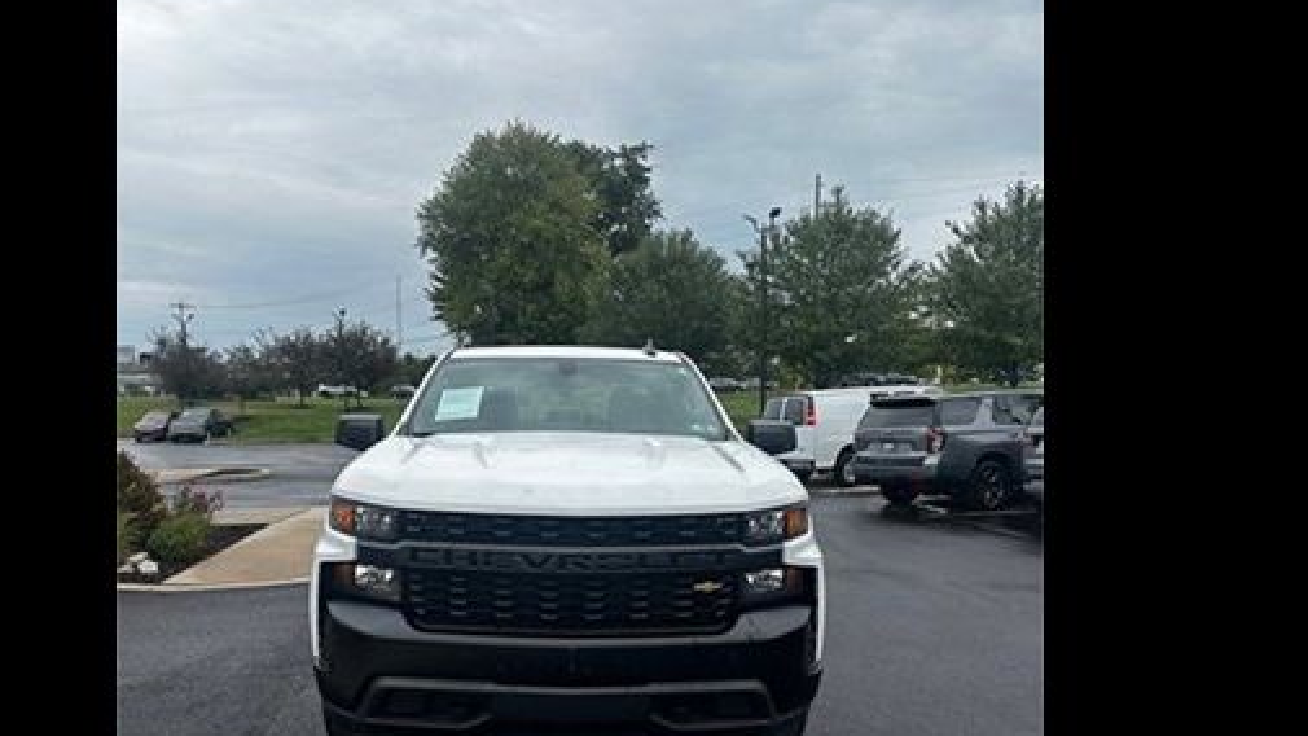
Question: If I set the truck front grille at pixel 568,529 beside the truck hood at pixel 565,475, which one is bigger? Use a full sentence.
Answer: Size-wise, of the truck front grille at pixel 568,529 and the truck hood at pixel 565,475, the bigger one is the truck hood.

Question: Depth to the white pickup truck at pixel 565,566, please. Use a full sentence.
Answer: From the viewpoint of this photo, the white pickup truck at pixel 565,566 is 4.39 metres away.

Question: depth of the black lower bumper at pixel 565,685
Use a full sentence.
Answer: The black lower bumper at pixel 565,685 sits 4.32 metres from the camera.

